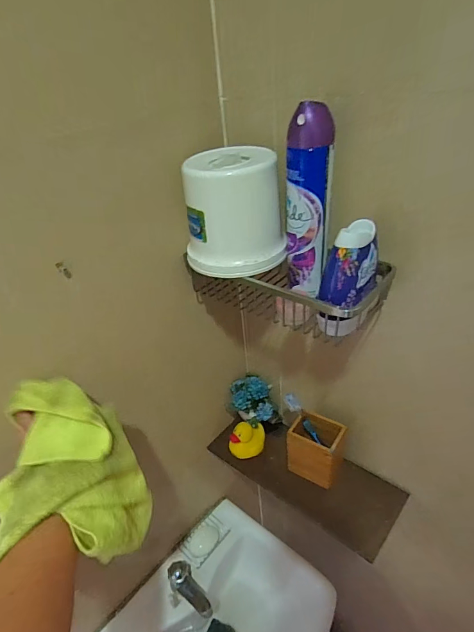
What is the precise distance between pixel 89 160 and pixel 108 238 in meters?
0.101

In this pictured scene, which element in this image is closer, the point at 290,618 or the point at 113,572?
the point at 290,618

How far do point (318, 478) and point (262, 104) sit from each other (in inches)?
23.36

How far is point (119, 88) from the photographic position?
0.514m

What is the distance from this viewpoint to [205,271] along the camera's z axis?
496mm

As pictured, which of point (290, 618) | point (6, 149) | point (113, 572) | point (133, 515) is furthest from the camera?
point (113, 572)

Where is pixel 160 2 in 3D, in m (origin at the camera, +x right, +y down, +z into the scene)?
(-0.089, -0.358, 0.485)

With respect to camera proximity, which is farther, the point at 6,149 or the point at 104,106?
the point at 104,106

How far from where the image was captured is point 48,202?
0.503 meters

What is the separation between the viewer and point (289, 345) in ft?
2.186

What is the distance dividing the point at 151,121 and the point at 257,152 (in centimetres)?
17.2

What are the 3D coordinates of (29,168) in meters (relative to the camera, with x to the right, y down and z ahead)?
(-0.256, -0.176, 0.480)

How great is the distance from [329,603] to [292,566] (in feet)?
0.336

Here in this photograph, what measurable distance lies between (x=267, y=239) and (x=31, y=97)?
321 mm

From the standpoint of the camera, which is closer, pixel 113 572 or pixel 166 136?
pixel 166 136

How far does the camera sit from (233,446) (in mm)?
725

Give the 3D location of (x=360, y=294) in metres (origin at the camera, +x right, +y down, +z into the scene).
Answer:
(0.143, -0.020, 0.432)

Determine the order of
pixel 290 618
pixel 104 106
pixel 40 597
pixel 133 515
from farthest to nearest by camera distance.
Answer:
pixel 290 618, pixel 104 106, pixel 133 515, pixel 40 597

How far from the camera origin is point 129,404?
66.7cm

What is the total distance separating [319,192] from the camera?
17.46 inches

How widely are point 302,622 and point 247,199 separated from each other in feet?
2.704

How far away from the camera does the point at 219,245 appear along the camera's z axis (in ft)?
1.627

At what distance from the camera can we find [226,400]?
77.8 cm
